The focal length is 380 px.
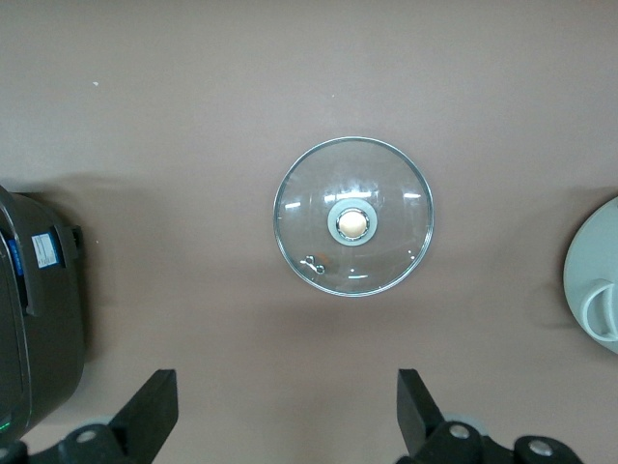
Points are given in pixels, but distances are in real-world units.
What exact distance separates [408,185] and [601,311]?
293mm

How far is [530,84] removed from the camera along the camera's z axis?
51.7 centimetres

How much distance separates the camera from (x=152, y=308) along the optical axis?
0.611m

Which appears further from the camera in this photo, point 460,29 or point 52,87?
point 52,87

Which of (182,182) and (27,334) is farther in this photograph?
(182,182)

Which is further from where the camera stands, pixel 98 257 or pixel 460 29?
pixel 98 257

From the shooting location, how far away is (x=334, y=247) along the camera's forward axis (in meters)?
0.574

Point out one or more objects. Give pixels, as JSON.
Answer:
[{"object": "glass lid", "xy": [354, 217]}]

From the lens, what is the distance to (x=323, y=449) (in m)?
0.624

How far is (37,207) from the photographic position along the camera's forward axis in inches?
20.68

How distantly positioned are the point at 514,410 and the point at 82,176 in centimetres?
77.8

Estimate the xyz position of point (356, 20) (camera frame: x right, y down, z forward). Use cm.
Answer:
(6.3, -30.3, 52.3)

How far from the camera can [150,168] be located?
1.895 feet

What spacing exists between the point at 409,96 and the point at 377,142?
0.258ft

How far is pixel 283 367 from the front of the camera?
1.995ft

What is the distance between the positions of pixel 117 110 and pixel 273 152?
9.84 inches

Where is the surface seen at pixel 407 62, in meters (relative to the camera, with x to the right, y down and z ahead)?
(0.136, -0.246, 0.526)

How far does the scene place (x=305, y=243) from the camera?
1.890 ft
